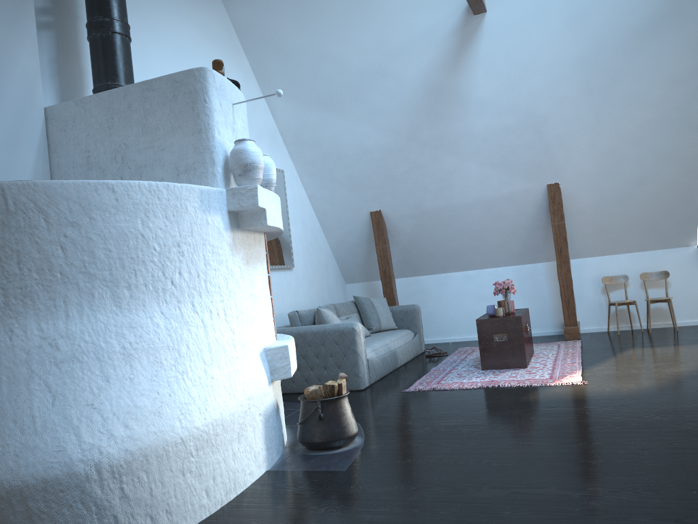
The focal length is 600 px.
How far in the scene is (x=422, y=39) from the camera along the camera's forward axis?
6307mm

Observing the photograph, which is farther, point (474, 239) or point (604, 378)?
point (474, 239)

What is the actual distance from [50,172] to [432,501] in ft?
9.89

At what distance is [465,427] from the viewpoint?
12.5 feet

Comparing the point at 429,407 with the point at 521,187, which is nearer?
the point at 429,407

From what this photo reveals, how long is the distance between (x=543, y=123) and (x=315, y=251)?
3232 millimetres

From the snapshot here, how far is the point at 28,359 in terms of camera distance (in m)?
2.51

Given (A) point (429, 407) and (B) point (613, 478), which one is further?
(A) point (429, 407)

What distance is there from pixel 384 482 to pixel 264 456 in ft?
2.48

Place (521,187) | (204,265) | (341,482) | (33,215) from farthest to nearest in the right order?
1. (521,187)
2. (204,265)
3. (341,482)
4. (33,215)

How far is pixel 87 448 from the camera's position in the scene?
235 centimetres

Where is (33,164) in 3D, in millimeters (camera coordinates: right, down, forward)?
(-1936, -601, 3713)

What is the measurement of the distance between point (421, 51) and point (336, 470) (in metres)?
4.67

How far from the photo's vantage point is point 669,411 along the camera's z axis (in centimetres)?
365

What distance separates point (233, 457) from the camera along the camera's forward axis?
9.88 feet

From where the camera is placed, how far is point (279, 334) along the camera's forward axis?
4.50 metres

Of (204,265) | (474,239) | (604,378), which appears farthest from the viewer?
(474,239)

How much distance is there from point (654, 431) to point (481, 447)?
929mm

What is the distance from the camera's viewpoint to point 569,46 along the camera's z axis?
6058 millimetres

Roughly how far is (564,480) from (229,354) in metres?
1.74

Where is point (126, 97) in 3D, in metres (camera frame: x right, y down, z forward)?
(-1.33, -0.99, 3.62)

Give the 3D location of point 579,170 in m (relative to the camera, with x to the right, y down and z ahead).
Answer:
(2.65, -1.05, 6.93)

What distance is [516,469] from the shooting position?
2926mm
